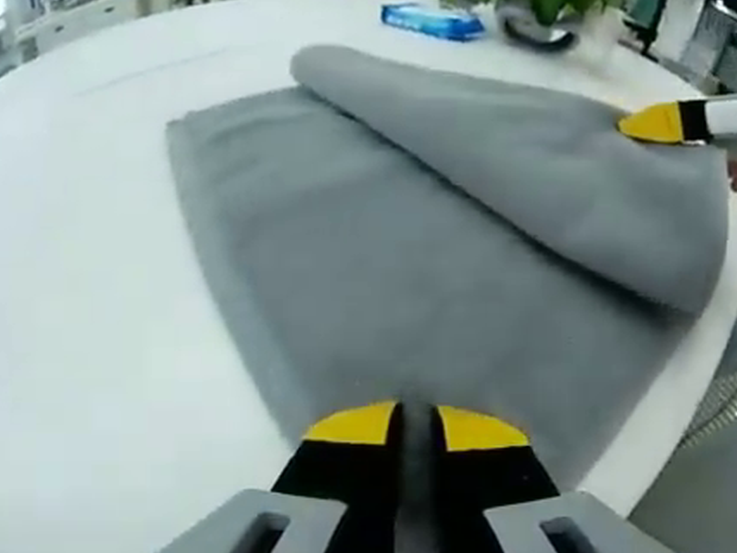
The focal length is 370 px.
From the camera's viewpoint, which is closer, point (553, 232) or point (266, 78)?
point (553, 232)

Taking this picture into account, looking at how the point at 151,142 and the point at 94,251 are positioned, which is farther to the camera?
the point at 151,142

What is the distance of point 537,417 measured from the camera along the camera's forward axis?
0.119 m

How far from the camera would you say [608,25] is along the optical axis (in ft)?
1.539

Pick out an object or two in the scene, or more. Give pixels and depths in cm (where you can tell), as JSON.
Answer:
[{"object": "blue packet", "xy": [430, 18], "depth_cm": 49.1}, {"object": "grey towel", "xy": [342, 253], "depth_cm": 16.6}, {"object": "white table", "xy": [18, 303]}]

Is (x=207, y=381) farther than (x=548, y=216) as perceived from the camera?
No

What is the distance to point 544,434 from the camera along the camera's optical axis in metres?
0.115

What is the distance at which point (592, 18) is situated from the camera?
466 mm

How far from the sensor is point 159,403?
0.394 ft

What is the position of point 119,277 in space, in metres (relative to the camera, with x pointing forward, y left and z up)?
(0.156, 0.128, -0.002)

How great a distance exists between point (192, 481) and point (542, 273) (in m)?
0.175

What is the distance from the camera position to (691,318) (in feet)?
0.516

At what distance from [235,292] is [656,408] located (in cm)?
20.2

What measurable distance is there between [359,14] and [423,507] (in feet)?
2.491

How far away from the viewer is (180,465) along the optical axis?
0.106 metres

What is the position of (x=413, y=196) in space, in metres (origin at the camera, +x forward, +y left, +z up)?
(0.196, -0.024, 0.044)

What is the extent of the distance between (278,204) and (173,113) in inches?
7.29

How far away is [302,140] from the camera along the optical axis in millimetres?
229
